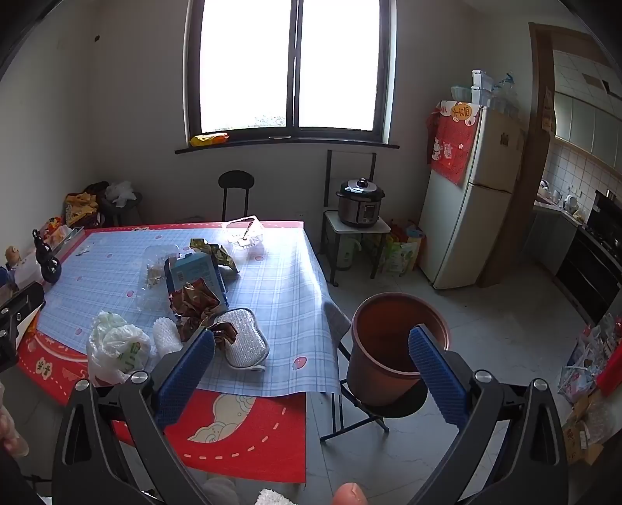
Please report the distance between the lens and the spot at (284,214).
Approx. 1.782 meters
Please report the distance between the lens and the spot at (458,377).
Approx. 0.071 meters
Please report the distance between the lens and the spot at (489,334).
Approx. 1.299 meters
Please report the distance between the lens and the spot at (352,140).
Approx. 1.522 meters
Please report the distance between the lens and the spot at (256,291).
Approx. 0.588 meters
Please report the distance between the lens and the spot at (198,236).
Approx. 0.804 meters
